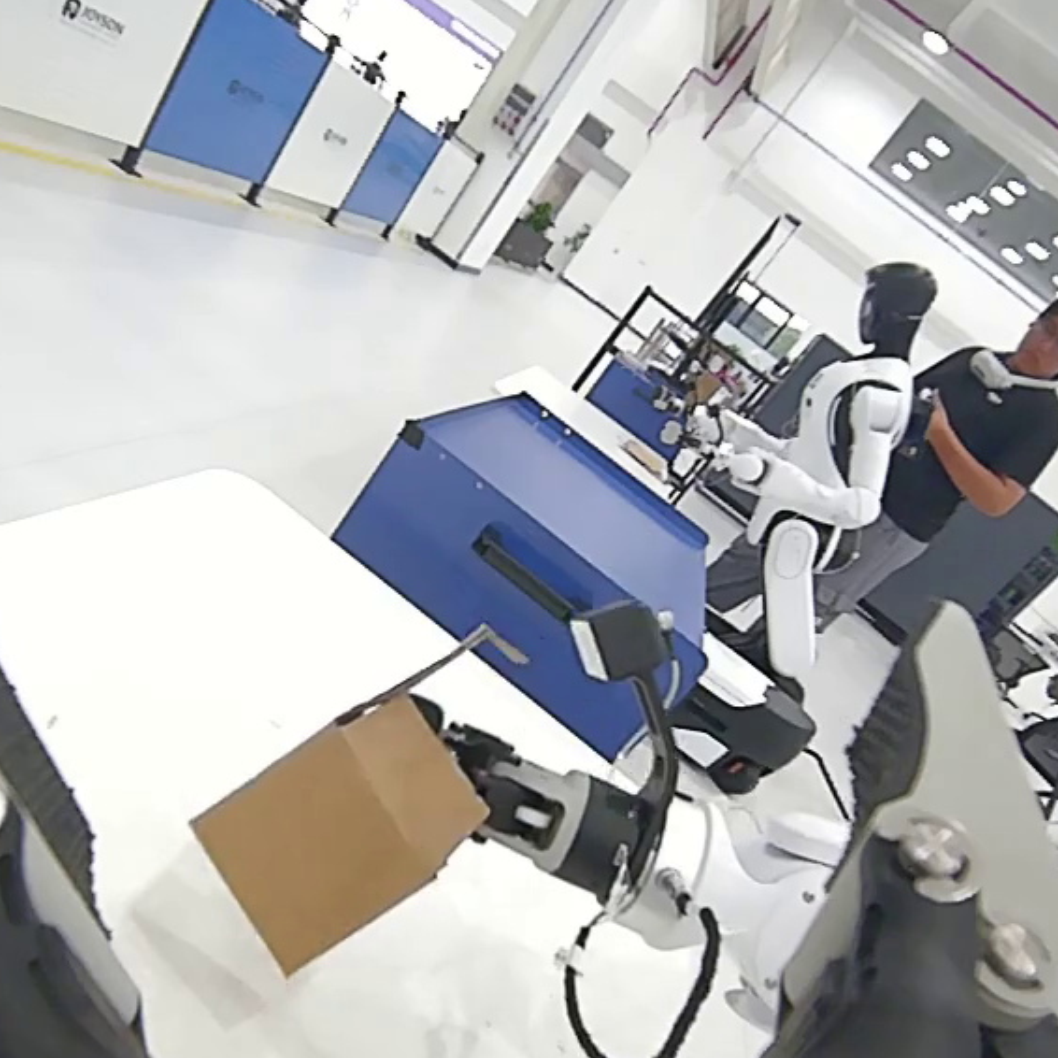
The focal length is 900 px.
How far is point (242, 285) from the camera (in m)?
4.07
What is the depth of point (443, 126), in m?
6.38
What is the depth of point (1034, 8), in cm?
516.4
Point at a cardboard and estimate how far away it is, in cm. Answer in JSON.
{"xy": [369, 806], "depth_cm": 41.3}
